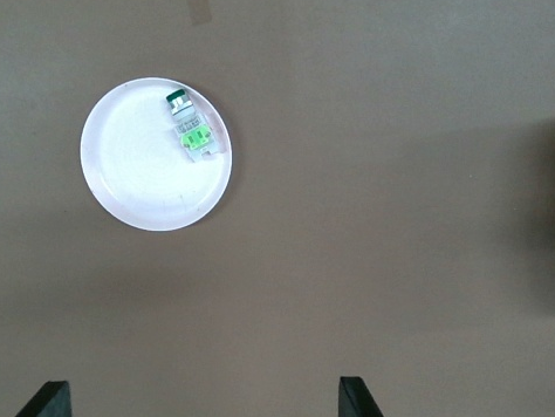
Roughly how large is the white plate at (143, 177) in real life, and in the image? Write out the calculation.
Real span ≈ 18.4 cm
Edge pixels: (156, 79), (156, 230)
Apparent span = 230 - 79 = 151 px
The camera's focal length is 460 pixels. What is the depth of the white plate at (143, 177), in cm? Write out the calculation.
Depth = focal length · real span / apparent span = 460 · 18.4 / 151 = 56.1 cm
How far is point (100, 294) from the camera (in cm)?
61.2
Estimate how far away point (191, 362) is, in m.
0.630
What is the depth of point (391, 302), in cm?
59.5
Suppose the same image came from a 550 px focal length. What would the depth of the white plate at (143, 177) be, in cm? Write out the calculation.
Depth = focal length · real span / apparent span = 550 · 18.4 / 151 = 67.0 cm
